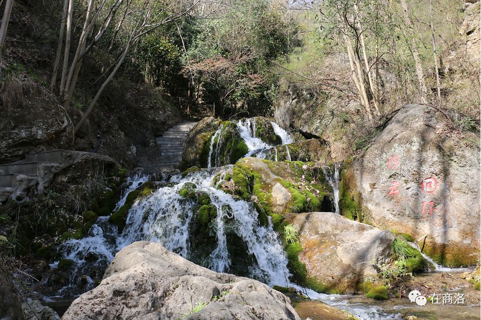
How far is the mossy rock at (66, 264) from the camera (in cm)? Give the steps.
Edges: (57, 263), (73, 263)
Physical size ~ 30.2 cm
Apparent size = 73 - 57 = 16 px
Focal length ~ 310 px
Distance from the camera = focal length * physical size / apparent size = 310 * 30.2 / 16 = 585.1 cm
